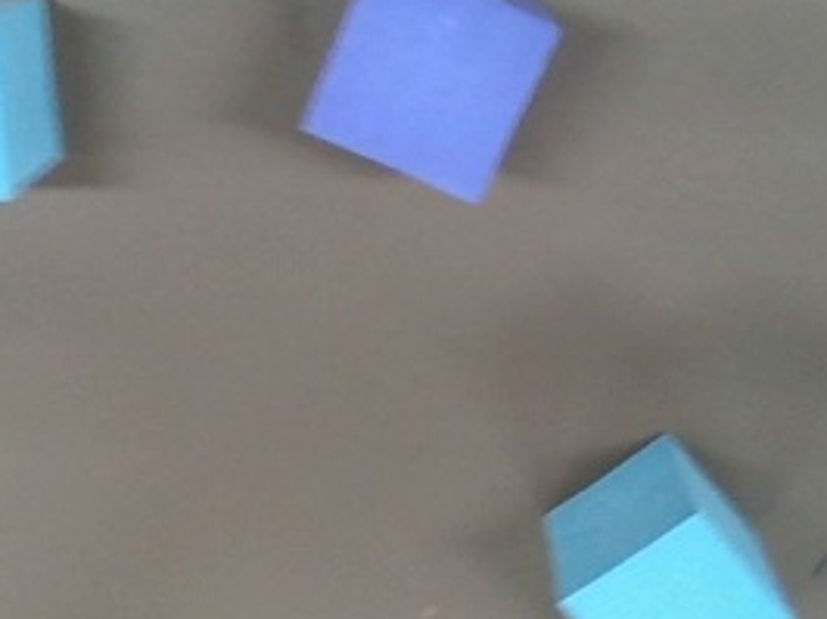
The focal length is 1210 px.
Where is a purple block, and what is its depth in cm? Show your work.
Location: (443, 54)
Edges: (339, 30), (525, 110)
Size in the image = √((525 - 339)² + (110 - 30)²) = 202 px
Real size ≈ 6.1 cm
Depth = focal length × real size / size in the image = 1210 × 6.1 / 202 = 36.5 cm
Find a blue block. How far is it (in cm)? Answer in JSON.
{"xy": [669, 586], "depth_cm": 42.1}
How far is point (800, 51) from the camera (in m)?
0.413
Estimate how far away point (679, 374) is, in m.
0.460
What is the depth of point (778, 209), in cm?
43.4
